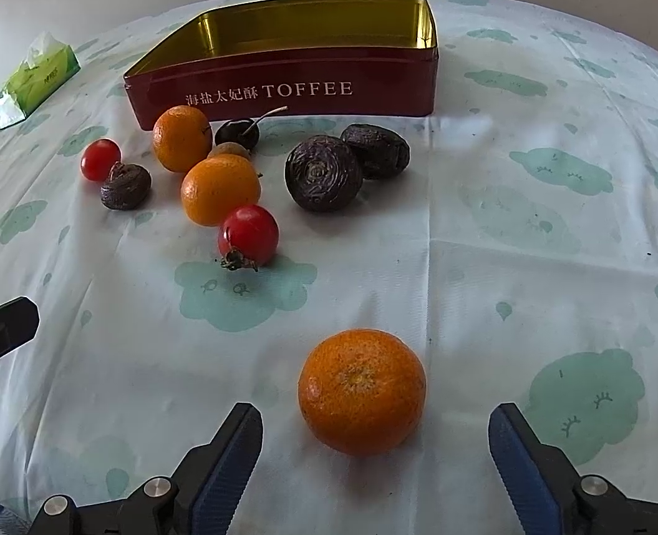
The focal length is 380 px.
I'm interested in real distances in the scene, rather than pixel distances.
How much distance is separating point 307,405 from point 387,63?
201 millimetres

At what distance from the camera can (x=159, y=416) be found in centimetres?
13.6

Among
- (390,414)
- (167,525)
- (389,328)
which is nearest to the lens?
(167,525)

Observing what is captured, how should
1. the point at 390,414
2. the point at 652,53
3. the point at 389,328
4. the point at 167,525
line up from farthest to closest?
the point at 652,53 > the point at 389,328 > the point at 390,414 > the point at 167,525

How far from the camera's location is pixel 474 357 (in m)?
0.14

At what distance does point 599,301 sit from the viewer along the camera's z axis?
147 millimetres

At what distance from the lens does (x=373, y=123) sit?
0.793ft

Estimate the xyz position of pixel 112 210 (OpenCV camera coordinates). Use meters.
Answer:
(-0.140, -0.039, 0.219)

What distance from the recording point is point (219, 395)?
14.0 centimetres

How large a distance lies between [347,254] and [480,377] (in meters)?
0.08

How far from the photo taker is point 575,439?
0.11 meters

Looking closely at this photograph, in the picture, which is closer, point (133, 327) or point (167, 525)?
point (167, 525)

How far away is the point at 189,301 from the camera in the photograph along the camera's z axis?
0.553 feet

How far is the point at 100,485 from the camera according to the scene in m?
0.12

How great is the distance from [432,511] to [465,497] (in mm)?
13

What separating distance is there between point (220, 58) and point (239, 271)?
0.15 meters

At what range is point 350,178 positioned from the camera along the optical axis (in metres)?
0.17

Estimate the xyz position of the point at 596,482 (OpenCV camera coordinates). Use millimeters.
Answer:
(58, 47, 60)

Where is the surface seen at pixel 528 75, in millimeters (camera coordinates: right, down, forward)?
(176, -185, 289)

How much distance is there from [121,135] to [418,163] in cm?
24.5

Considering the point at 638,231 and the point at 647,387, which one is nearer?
the point at 647,387

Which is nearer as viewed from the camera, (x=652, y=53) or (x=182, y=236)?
(x=182, y=236)

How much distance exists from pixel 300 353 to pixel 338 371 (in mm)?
38
